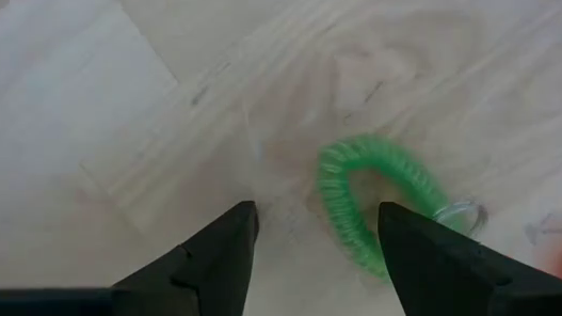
Question: What's the 3D distance point <217, 309> to point <330, 293>?
Answer: Approximately 6.2cm.

Question: Point <462, 93> — depth?
Answer: That's 10.7cm.

Question: Tell me how far into the scene point <231, 255> sits, measured from the camera.
Answer: Looks like 7.8cm.

